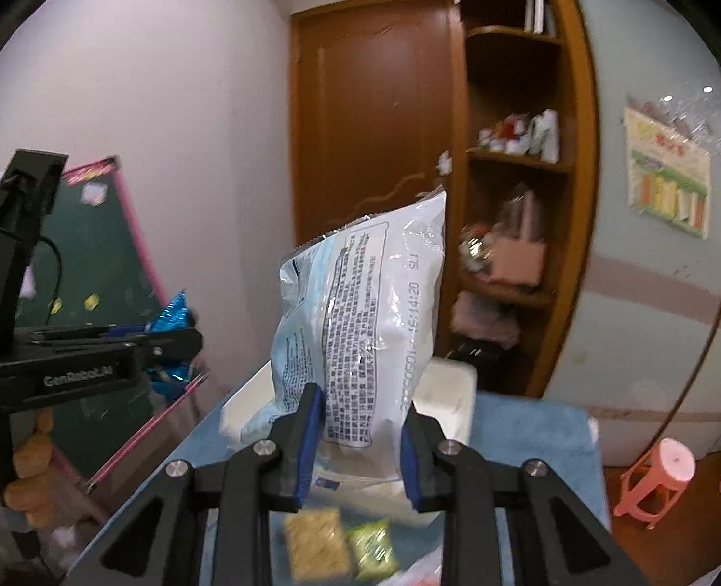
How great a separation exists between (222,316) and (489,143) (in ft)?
4.327

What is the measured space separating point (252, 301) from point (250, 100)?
98.6 cm

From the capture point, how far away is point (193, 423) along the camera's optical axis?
1.028 m

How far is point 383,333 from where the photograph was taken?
102 mm

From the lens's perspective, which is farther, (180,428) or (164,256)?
(180,428)

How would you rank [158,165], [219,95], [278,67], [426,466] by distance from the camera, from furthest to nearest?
[278,67]
[219,95]
[158,165]
[426,466]

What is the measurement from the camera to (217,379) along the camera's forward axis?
3.911ft

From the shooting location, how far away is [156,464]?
2.656ft

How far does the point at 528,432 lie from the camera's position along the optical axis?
389mm

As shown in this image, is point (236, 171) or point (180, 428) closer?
point (180, 428)

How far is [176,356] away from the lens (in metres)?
0.144

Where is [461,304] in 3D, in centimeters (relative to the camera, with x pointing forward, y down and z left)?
(125.2, 4.7, -44.8)

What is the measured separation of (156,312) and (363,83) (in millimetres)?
1353

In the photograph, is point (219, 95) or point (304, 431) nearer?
point (304, 431)

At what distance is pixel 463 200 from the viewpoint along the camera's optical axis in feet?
4.165

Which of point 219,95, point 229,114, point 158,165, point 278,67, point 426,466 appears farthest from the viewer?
point 278,67

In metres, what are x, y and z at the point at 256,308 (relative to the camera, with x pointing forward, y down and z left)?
(1.425, 0.073, 0.523)

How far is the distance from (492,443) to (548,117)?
0.875m

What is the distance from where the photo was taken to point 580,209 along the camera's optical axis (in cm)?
58.2

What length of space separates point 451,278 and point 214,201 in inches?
45.30

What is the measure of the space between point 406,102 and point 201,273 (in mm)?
1194

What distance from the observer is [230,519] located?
44 millimetres

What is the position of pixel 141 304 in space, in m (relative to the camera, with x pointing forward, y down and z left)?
(0.599, 0.017, 0.557)
